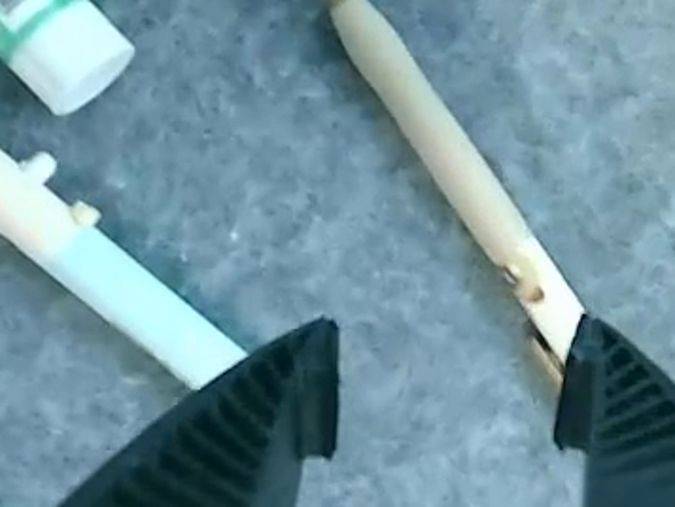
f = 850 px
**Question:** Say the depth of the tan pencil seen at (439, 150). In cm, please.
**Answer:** 17.5 cm

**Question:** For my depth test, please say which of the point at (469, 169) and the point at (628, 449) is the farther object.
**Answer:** The point at (469, 169)

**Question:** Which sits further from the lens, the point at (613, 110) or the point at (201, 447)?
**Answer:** The point at (613, 110)

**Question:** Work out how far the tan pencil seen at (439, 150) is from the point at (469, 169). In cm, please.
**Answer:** 0.7 cm

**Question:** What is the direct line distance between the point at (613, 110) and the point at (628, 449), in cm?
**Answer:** 10.7 cm

